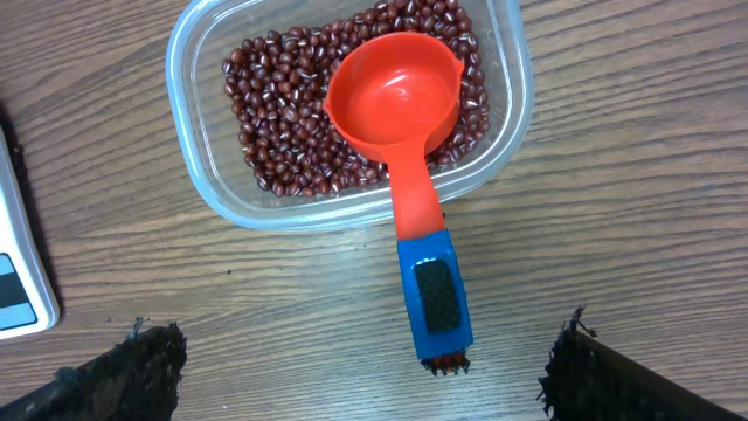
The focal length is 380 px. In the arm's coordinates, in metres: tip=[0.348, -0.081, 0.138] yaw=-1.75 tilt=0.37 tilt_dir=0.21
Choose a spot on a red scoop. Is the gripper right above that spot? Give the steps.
Red scoop: pixel (392, 95)
Going straight down, the gripper lands at: (391, 285)
Offset right in the picture ≈ -0.006 m
Offset up in the picture ≈ 0.085 m
Picture right, in the arm's axes = (cos(yaw), sin(yaw)) = (cos(-1.75), sin(-1.75)) = (-0.178, -0.984)
Picture up, in the arm's axes = (-sin(yaw), cos(yaw)) = (0.984, -0.178)
Move = offset right × picture right + offset up × picture up = -0.006 × (-0.178, -0.984) + 0.085 × (0.984, -0.178) = (0.085, -0.009) m
New position = tip + move = (0.348, -0.081) + (0.085, -0.009) = (0.433, -0.090) m
Length of the move = √(0.085² + (-0.009)²) = 0.085 m
Lined up (within 0.02 m)? 0.085 ≥ 0.02, so no
